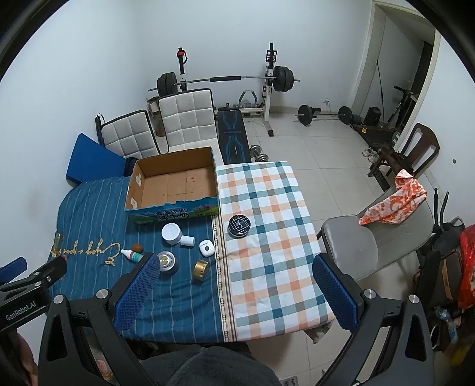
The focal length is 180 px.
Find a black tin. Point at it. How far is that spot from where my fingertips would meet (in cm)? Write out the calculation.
Where the fingertips would meet: pixel (238, 252), depth ≈ 12.9 cm
Black tin: pixel (238, 226), depth ≈ 59.8 cm
Ahead = object depth - fingertip depth = 59.8 - 12.9 = 46.9 cm
Right of the fingertips ≈ 0.6 cm
Down from the fingertips ≈ 4.5 cm
Distance = √(ahead² + right² + down²) = √(46.9² + 0.6² + 4.5²) = 47.1 cm
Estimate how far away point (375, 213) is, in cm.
81.9
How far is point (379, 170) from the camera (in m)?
1.749
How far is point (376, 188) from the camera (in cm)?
161.6
